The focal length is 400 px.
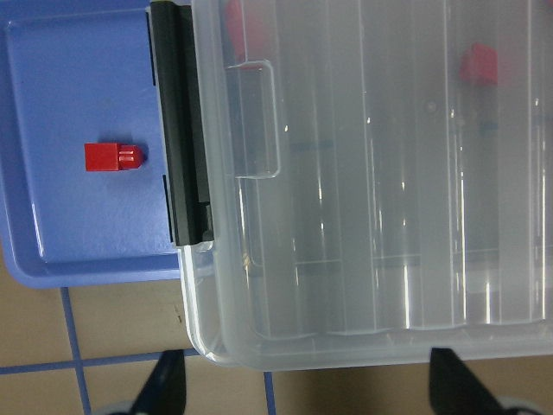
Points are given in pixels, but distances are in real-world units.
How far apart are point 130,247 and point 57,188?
4.40 inches

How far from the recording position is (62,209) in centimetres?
48.3

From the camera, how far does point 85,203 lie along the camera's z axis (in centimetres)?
48.3

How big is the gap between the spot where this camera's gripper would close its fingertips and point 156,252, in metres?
0.37

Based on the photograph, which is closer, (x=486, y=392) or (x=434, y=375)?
(x=486, y=392)

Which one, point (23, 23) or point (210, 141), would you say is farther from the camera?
point (23, 23)

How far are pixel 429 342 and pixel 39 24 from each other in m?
0.52

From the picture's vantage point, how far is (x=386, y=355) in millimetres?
309

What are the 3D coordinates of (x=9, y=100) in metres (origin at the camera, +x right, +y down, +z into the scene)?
(-0.315, -0.124, 0.462)

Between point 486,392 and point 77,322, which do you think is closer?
point 486,392

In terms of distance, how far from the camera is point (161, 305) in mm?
498

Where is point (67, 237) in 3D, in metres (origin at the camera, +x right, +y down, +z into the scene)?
(-0.259, 0.037, 0.488)

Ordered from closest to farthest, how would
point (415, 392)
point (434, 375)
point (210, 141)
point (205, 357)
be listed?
point (434, 375) → point (210, 141) → point (205, 357) → point (415, 392)

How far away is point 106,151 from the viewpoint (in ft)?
1.46

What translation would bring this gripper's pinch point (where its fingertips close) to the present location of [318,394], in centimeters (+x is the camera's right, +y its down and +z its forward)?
(3.7, 18.1, 34.9)

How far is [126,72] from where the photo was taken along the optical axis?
1.517 feet

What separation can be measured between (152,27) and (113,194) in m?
0.24

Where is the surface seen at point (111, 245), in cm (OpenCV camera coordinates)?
(-20.6, 4.7, 48.9)

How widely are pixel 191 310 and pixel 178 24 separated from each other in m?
0.22

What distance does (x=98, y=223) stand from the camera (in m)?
0.48

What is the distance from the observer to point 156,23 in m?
0.29

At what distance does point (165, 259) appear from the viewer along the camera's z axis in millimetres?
485

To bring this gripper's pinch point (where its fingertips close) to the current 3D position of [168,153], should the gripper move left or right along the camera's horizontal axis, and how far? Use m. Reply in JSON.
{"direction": "left", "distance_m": 0.096}

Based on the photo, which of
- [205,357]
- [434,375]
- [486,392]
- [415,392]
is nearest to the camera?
[486,392]

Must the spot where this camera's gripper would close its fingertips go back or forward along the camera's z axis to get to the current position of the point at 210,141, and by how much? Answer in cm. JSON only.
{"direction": "forward", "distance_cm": 13.4}

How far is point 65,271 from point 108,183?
4.63 inches

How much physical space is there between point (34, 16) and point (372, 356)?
50.5cm
